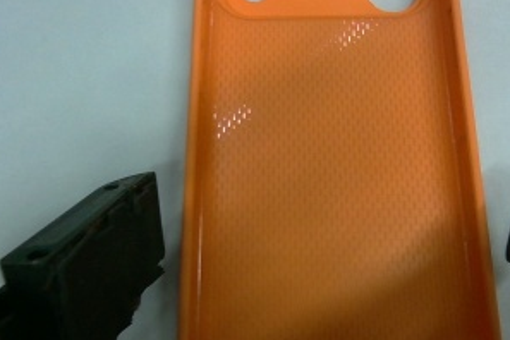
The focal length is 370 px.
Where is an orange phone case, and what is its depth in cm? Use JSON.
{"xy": [335, 184], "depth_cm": 10.3}
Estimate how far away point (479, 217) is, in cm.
9.8
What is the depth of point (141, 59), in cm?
11.3
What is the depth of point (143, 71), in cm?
11.2
